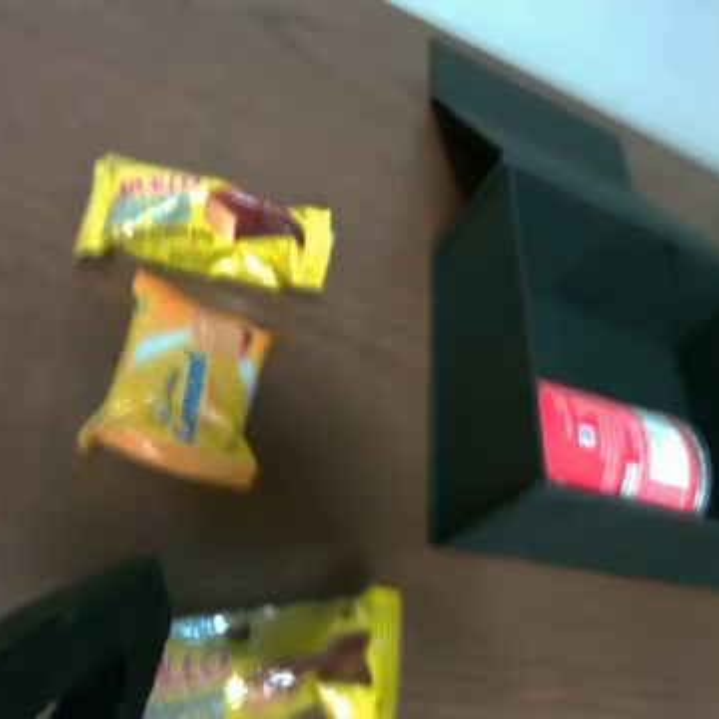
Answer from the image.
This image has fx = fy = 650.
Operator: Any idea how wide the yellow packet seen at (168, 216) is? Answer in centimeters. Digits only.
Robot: 4.2
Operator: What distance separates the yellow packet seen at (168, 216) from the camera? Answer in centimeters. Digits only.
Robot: 27.1
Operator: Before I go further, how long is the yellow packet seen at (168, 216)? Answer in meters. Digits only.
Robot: 0.101
